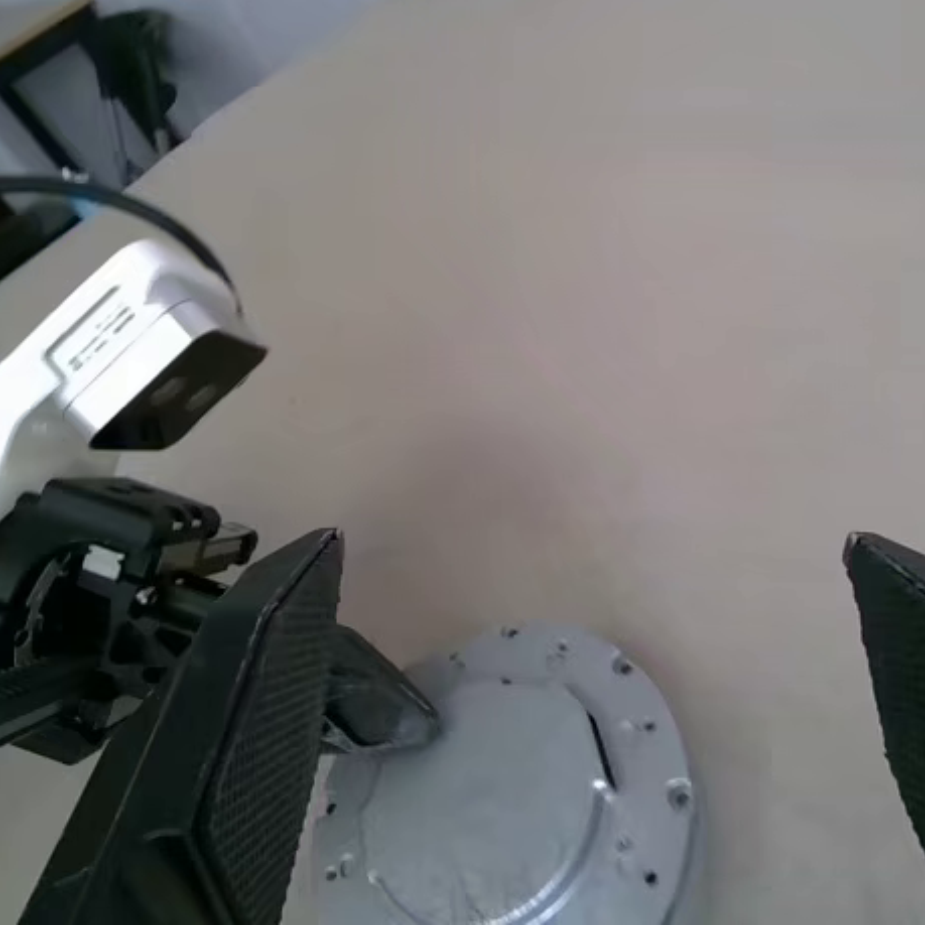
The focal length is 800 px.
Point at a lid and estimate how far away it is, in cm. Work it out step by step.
Pixel: (514, 784)
Edges: (327, 774), (692, 774)
Size in the image = 692 - 327 = 365 px
True size: about 8.7 cm
Distance = focal length * true size / size in the image = 800 * 8.7 / 365 = 19.1 cm
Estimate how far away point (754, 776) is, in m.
0.190
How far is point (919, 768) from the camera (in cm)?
8.3
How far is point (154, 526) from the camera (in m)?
0.180
